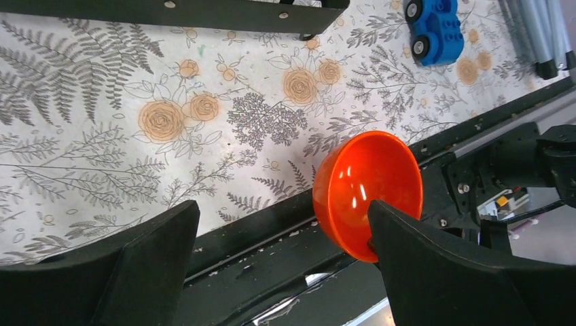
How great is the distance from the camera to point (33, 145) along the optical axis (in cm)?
23.7

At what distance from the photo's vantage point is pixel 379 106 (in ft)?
1.168

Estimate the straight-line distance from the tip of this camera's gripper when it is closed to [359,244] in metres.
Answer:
0.134

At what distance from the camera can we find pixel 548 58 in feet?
1.383

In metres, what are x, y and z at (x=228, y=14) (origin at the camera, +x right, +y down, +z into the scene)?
(-0.053, -0.133, 0.254)

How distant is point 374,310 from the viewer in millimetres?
335

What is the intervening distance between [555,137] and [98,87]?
47.3 cm

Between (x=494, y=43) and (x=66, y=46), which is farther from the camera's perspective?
(x=494, y=43)

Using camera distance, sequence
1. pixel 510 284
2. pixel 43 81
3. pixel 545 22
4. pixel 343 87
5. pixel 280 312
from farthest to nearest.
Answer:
pixel 545 22 → pixel 343 87 → pixel 280 312 → pixel 43 81 → pixel 510 284

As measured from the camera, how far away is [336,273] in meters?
0.320

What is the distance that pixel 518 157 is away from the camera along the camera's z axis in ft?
1.198

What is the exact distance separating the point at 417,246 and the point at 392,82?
313 millimetres

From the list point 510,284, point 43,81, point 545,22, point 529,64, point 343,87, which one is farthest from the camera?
point 529,64

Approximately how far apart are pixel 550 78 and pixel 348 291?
0.434 metres

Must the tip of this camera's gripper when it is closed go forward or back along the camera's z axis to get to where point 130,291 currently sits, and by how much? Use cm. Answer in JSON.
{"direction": "back", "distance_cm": 6.5}

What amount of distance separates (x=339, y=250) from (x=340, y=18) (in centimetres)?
26.9

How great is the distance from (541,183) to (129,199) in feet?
1.506

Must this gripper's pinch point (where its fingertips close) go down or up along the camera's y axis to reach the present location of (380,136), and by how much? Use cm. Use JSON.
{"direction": "up", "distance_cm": 4.4}

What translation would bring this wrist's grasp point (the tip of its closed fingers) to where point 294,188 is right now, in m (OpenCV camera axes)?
(0.008, 0.005, 0.163)

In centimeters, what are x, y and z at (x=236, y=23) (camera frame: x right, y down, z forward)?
(-4.9, -13.2, 26.9)

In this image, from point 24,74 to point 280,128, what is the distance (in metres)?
0.224

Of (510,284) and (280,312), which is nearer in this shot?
(510,284)

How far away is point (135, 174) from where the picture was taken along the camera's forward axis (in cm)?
26.2

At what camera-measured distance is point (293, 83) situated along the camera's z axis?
0.319 meters

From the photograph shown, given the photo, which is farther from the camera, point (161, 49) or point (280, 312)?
point (280, 312)

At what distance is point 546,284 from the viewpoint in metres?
0.049

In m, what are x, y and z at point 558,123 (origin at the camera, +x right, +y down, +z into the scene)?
(0.441, -0.071, 0.475)
